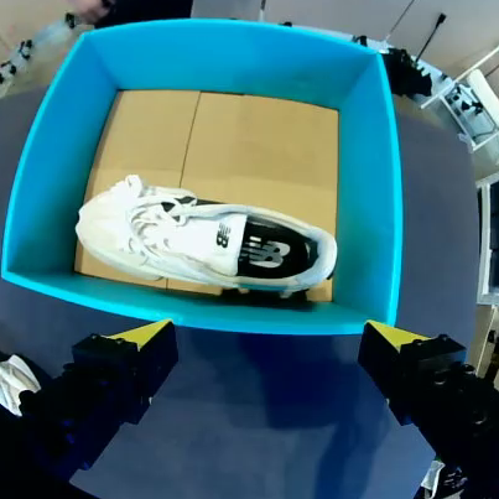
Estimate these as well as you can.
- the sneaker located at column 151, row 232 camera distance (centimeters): 22.5
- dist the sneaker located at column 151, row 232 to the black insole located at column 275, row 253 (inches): 5.0
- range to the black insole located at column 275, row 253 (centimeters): 27.4
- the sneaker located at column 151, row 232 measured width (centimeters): 6.9
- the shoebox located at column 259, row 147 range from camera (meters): 0.341
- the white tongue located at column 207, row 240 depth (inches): 8.6
